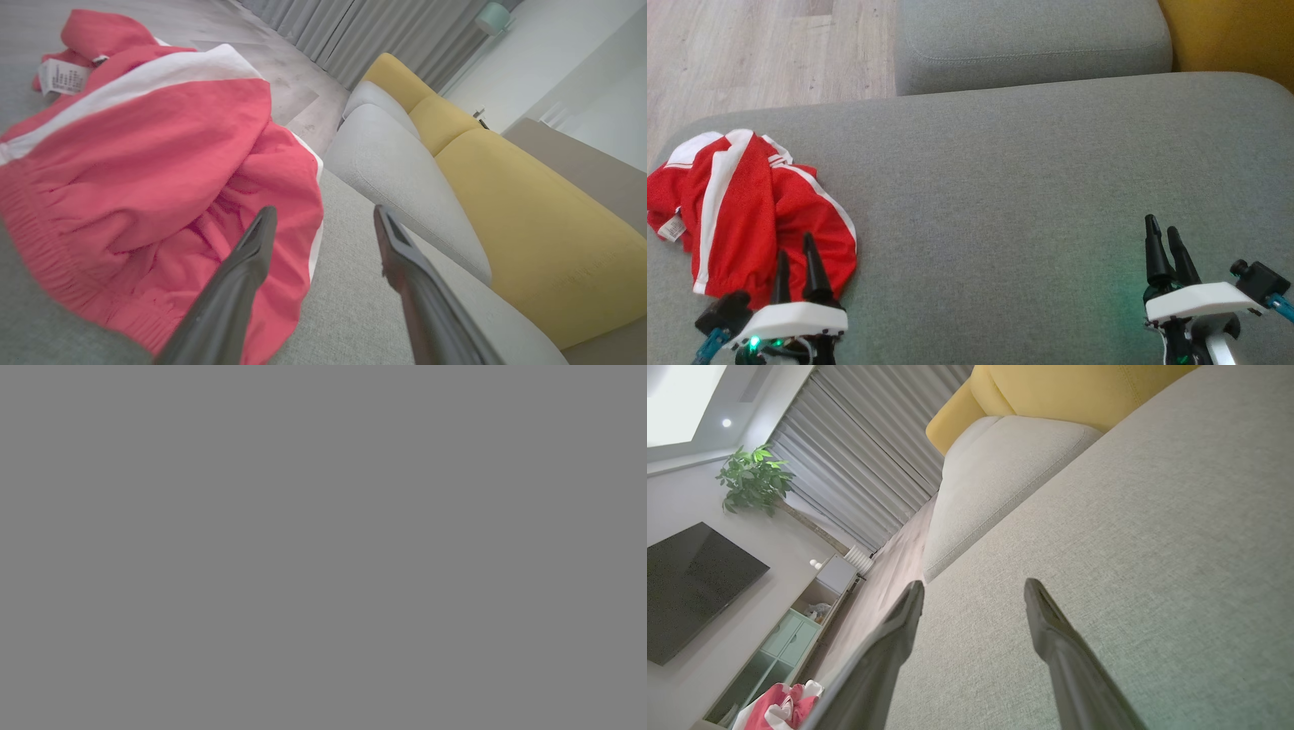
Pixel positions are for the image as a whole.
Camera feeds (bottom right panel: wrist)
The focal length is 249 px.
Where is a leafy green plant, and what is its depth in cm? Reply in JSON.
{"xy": [753, 479], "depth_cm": 257.3}
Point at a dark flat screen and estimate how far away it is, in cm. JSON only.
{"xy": [692, 588], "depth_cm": 186.8}
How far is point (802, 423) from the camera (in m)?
3.146
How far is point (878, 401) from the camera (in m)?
3.067
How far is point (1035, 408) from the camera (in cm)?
95.5
